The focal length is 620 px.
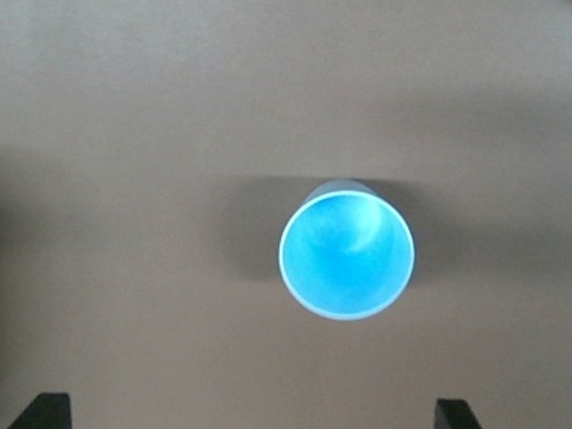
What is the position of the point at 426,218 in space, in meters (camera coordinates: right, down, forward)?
(0.098, 0.003, 0.429)

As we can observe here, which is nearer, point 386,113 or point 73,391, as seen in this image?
point 386,113

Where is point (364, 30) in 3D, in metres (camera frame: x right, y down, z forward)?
(0.051, -0.120, 0.398)

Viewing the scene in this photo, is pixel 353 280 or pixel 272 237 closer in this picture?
pixel 353 280

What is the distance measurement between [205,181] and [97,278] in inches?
4.35

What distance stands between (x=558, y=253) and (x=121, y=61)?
12.97 inches

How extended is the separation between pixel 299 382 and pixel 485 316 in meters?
0.145

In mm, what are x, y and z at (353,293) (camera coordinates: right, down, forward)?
(42, 49, 385)

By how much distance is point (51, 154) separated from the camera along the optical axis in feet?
1.414

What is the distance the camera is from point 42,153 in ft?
1.415

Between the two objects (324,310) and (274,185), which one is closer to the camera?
(324,310)

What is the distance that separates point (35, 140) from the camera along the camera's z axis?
16.89 inches

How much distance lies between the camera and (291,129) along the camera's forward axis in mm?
418

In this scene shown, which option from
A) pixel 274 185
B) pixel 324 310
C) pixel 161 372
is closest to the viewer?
pixel 324 310

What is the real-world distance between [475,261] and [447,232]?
30 millimetres

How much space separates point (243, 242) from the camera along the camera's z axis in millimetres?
441

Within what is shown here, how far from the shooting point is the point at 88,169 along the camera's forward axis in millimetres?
432

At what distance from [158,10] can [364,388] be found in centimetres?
30.8

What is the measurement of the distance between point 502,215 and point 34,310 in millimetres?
348

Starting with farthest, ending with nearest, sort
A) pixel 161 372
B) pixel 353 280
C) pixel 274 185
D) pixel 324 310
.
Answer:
pixel 161 372
pixel 274 185
pixel 353 280
pixel 324 310

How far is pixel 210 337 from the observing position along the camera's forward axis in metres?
0.461

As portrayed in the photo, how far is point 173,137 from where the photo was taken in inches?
16.67

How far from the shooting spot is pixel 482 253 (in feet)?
1.422
